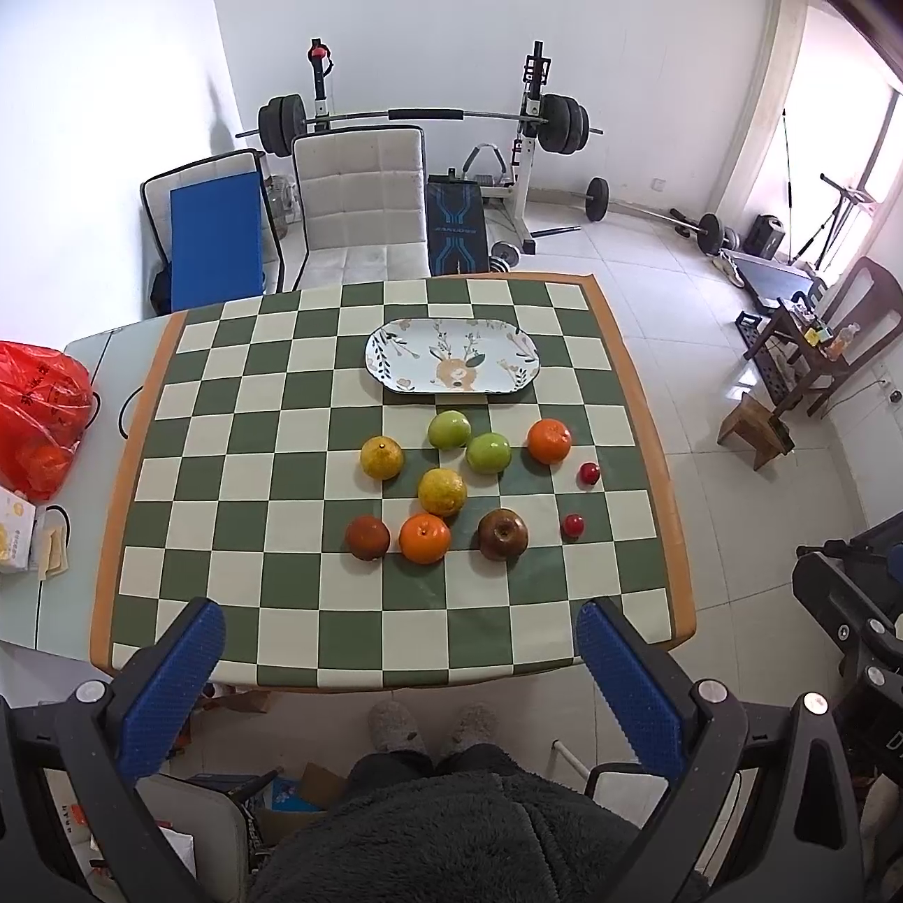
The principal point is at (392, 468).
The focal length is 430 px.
Give the brown apple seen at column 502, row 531's coordinates in the camera frame, in cm, with axes x forward, y left, z up.
Answer:
(49.5, -12.2, -6.6)
